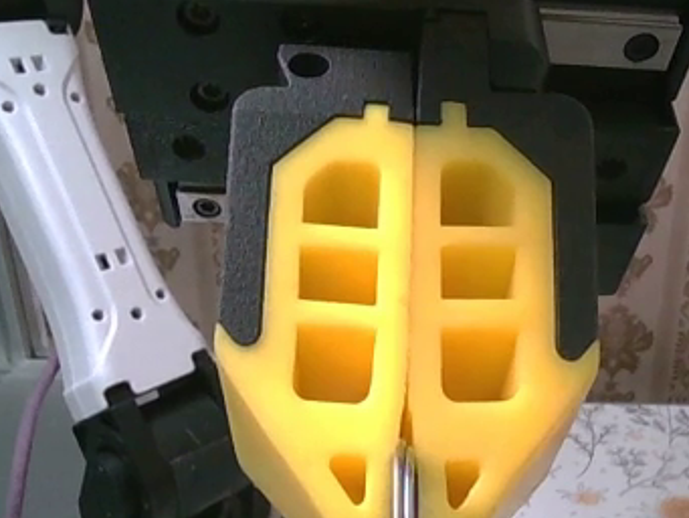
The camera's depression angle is 21°.
